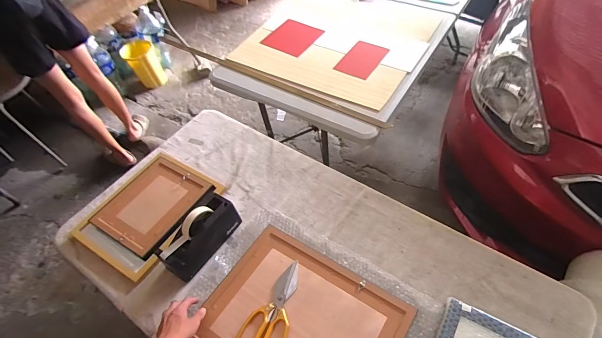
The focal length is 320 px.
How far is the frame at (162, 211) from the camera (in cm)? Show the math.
Edge pixels: (115, 241), (191, 167)
Actual size: about 29.0 cm
Size in the image = sqrt((191 - 115)^2 + (241 - 167)^2) = 106 px
Depth = focal length * actual size / size in the image = 320 * 29.0 / 106 = 87.5 cm
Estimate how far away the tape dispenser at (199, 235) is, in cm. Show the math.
Edge pixels: (229, 200), (168, 270)
Actual size: about 22.6 cm
Size in the image = sqrt((229 - 168)^2 + (270 - 200)^2) = 93 px
Depth = focal length * actual size / size in the image = 320 * 22.6 / 93 = 77.8 cm
